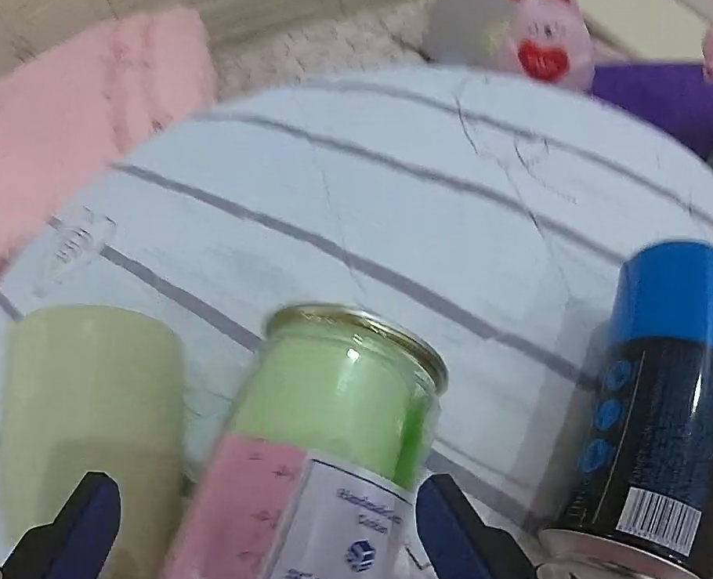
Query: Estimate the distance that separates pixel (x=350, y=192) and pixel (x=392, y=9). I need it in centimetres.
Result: Approximately 139.5 centimetres.
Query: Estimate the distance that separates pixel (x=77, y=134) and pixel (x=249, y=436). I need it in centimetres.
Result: Approximately 85.4 centimetres.
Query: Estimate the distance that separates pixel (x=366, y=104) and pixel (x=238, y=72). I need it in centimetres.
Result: Approximately 109.0 centimetres.
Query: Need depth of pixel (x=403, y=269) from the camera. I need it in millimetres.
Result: Approximately 225 millimetres.
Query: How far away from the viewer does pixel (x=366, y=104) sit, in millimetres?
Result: Approximately 305 millimetres.
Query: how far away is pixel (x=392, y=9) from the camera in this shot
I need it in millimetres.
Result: Approximately 1361 millimetres.
